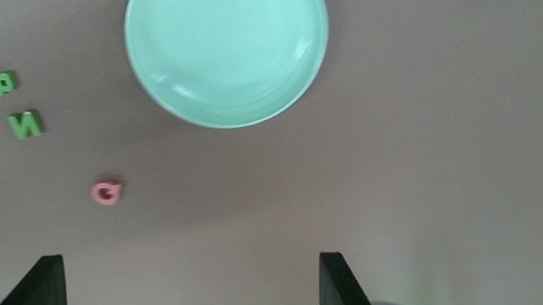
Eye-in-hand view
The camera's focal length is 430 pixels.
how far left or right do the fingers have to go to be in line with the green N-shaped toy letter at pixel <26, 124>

The left/right gap between the gripper fingers and the green N-shaped toy letter at pixel <26, 124> measures 21 centimetres to the left.

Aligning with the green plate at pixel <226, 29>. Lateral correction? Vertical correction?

The end effector points straight at the green plate at pixel <226, 29> after shifting 2 centimetres to the right and 10 centimetres up.

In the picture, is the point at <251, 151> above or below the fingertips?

The point at <251, 151> appears above the fingertips in the picture.

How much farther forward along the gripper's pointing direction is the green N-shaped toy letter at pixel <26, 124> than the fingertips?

In the gripper's forward direction, the gap from the tips to the green N-shaped toy letter at pixel <26, 124> measures 34 centimetres.

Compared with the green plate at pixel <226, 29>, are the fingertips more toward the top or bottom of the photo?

The fingertips are closer to the bottom edge than the green plate at pixel <226, 29>.

